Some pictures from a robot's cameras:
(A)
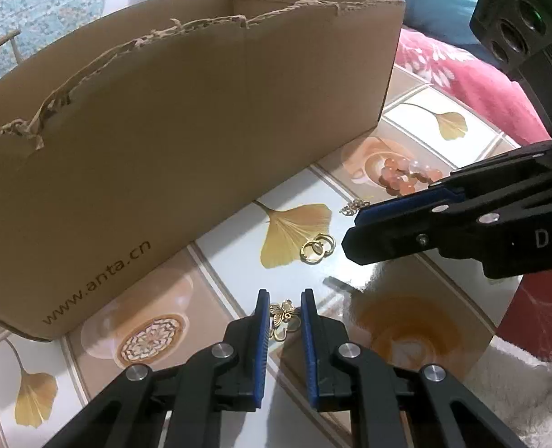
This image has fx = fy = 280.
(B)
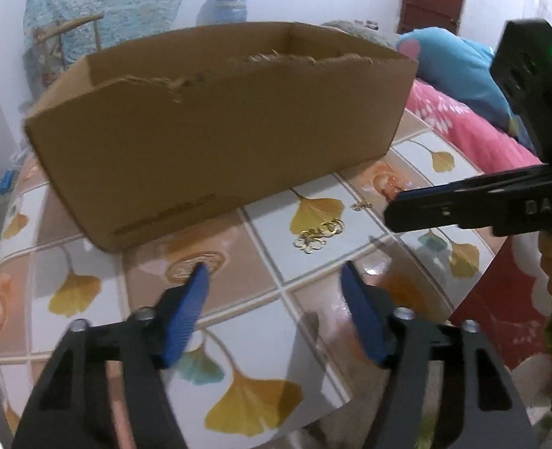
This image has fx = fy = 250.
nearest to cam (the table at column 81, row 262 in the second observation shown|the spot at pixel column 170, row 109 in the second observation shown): the spot at pixel column 170, row 109 in the second observation shown
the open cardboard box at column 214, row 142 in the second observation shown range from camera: 5.1 in
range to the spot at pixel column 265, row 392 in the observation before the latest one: 4.1 in
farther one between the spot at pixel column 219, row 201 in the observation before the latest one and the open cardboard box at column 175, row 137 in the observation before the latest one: the spot at pixel column 219, row 201 in the observation before the latest one
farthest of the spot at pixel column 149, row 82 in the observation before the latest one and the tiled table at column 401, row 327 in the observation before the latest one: the tiled table at column 401, row 327 in the observation before the latest one
